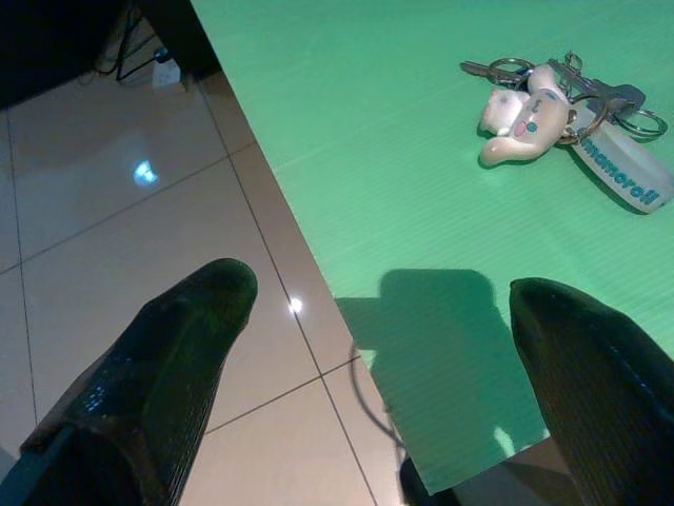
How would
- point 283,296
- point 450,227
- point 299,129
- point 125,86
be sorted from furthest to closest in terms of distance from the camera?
1. point 125,86
2. point 283,296
3. point 299,129
4. point 450,227

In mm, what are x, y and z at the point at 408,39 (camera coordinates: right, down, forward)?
(36, -118, 230)

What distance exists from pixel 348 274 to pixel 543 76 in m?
0.121

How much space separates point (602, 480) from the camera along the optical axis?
0.068 metres

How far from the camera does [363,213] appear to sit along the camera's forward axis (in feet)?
0.631

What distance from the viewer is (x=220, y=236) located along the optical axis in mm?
838

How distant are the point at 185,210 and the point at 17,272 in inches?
15.63

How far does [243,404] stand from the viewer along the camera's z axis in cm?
72.6

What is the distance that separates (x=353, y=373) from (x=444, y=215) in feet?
1.856

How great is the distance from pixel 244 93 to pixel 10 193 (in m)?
1.037

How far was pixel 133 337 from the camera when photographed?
0.068m

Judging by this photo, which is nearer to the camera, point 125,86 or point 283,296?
point 283,296

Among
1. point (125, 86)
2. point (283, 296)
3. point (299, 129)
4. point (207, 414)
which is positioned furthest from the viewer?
point (125, 86)

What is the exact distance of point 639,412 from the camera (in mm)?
61

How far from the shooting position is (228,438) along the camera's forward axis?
0.708 m

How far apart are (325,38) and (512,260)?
0.162m

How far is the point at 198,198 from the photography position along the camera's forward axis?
874 millimetres

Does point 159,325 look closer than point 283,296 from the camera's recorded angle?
Yes

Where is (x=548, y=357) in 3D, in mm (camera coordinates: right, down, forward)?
(41, 20, 84)

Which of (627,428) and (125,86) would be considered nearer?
(627,428)

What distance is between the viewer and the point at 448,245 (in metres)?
0.180

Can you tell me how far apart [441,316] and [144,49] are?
1.155 metres

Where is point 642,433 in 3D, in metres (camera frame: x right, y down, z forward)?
(0.043, 0.025, 0.060)
